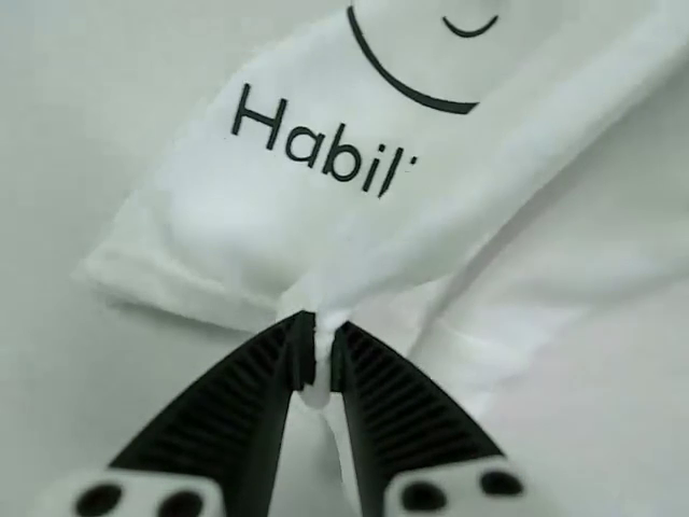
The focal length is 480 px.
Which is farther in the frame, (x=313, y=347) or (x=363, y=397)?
(x=313, y=347)

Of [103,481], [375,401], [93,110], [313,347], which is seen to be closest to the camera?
[103,481]

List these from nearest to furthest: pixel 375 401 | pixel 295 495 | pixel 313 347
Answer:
pixel 375 401 → pixel 313 347 → pixel 295 495

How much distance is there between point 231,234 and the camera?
0.172 meters

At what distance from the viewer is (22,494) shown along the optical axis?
0.274m

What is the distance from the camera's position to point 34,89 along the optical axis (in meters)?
0.205

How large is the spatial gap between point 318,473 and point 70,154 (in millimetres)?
181

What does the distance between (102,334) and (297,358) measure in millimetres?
167

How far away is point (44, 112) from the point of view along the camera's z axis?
207mm

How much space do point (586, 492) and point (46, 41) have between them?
29.0 centimetres

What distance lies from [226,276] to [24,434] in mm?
178

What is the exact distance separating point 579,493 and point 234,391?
0.182m

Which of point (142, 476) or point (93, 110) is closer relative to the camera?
point (142, 476)

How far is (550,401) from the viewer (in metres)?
0.196

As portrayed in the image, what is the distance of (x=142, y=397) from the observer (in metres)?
0.237

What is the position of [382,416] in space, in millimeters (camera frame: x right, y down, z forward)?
(7, 27, 84)

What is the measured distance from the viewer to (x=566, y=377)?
0.192m

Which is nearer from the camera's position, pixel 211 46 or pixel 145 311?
pixel 211 46

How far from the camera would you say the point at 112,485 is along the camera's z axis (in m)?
0.065

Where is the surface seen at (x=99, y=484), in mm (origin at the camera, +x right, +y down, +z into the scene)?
(-32, 30, 65)

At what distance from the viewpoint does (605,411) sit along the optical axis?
192mm

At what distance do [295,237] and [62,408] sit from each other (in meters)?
0.171

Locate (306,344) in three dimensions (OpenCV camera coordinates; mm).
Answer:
(-8, 19, 108)
